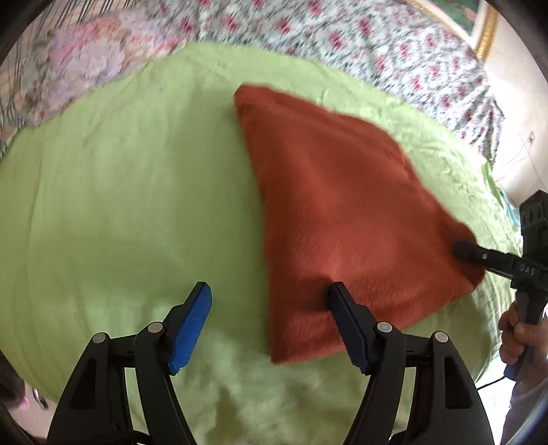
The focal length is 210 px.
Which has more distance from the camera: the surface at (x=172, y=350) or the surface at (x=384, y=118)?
the surface at (x=384, y=118)
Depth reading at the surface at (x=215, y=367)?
approximately 101 mm
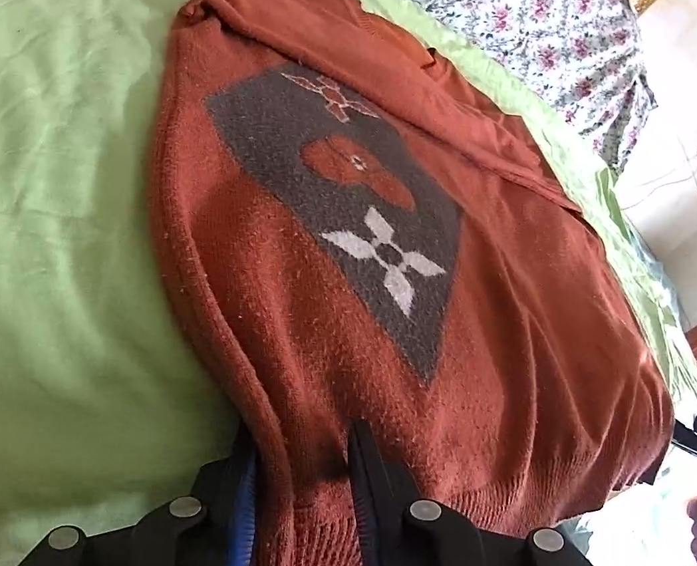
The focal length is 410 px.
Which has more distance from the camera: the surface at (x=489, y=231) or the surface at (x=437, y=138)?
the surface at (x=437, y=138)
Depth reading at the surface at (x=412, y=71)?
approximately 374 mm
